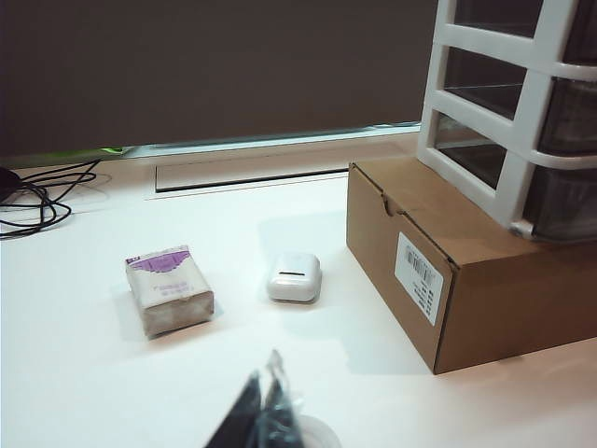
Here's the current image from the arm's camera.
tool tip to the brown cardboard box at <502, 296>:
0.223 m
jaw tip to the small white gadget at <295, 277> distance:
0.250 m
